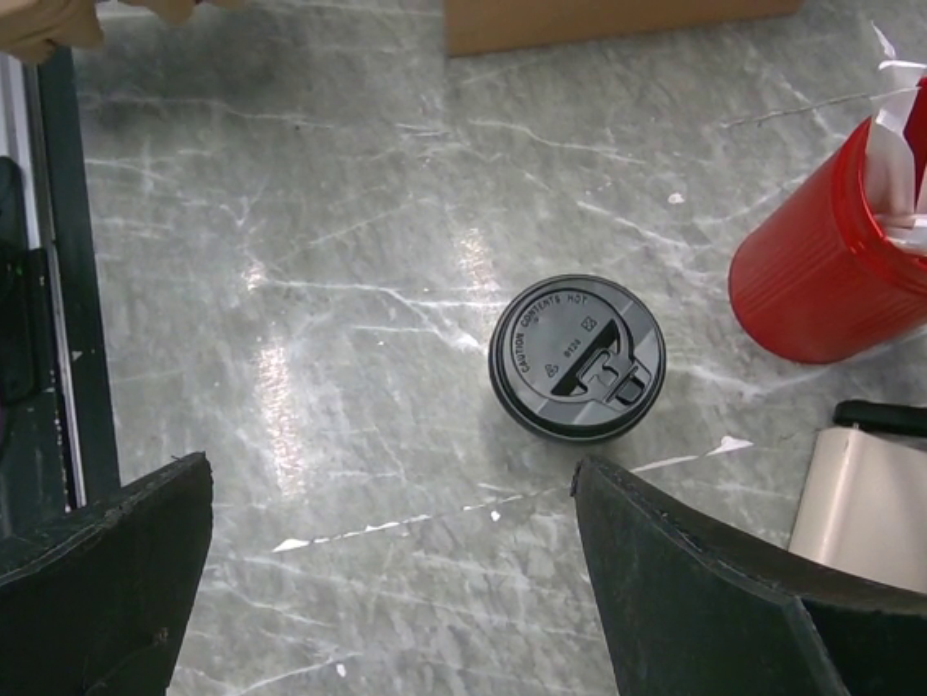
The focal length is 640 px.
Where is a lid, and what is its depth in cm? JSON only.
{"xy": [576, 352], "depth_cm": 32.7}
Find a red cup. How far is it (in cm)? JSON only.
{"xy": [823, 290], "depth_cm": 34.2}
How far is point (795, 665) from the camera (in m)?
0.063
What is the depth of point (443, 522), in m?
0.431
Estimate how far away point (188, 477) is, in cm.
13.2
